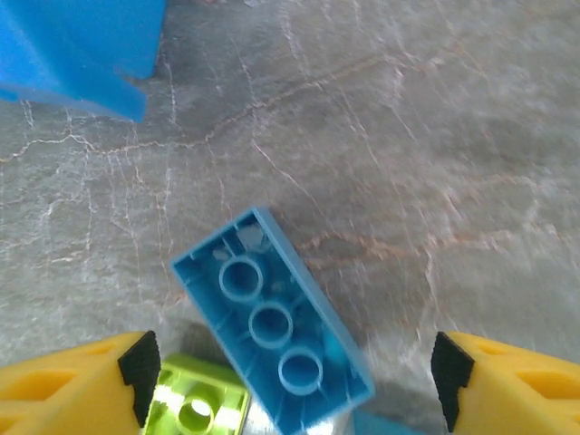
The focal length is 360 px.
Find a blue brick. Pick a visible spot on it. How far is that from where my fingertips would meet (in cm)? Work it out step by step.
Where the fingertips would meet: at (295, 347), depth ~ 9.3 cm
Blue brick: at (281, 333), depth ~ 10.8 cm
Forward = object depth - fingertip depth = 10.8 - 9.3 = 1.5 cm
Right of the fingertips ~ -0.4 cm
Down from the fingertips ~ 0.1 cm
Straight-line distance = sqrt(forward**2 + right**2 + down**2) = sqrt(1.5**2 + (-0.4)**2 + 0.1**2) = 1.6 cm
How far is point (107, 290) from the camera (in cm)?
13.2
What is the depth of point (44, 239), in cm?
13.4
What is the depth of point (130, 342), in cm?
8.2
